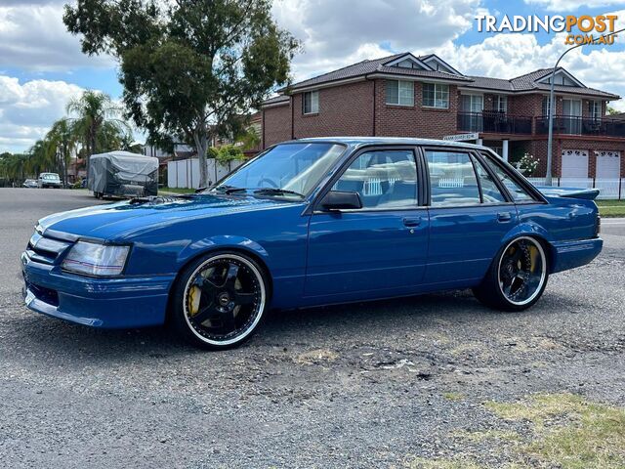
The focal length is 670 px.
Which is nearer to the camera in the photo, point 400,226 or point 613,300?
point 400,226

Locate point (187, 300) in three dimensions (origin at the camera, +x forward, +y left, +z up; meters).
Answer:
(4.46, 0.83, -0.44)

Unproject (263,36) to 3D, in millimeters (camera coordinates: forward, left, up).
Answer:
(27000, 1981, 7942)

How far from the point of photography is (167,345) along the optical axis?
15.5 feet

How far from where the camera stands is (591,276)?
8328 millimetres

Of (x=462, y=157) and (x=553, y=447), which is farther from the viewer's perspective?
(x=462, y=157)

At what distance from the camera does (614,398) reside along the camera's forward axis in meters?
3.84

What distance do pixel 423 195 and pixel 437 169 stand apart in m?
0.36

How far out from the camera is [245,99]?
90.4 feet

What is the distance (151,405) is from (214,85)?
23591mm

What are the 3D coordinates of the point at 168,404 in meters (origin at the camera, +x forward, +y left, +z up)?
(3.63, 0.78, -0.92)

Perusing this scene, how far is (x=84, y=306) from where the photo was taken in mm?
4176

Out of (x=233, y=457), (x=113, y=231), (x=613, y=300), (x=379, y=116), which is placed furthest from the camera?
(x=379, y=116)

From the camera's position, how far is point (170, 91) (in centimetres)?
2533

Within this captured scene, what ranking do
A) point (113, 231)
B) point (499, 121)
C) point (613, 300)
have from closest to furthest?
1. point (113, 231)
2. point (613, 300)
3. point (499, 121)

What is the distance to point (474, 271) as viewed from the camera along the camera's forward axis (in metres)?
5.79

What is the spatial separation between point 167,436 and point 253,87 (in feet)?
81.6

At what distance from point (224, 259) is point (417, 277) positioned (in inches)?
67.2

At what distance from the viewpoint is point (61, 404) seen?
11.8 ft

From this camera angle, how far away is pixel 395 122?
32062mm

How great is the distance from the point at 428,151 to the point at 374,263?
1221 mm

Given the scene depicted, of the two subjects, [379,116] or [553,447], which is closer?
[553,447]

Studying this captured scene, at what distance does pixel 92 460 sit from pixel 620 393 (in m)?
2.94
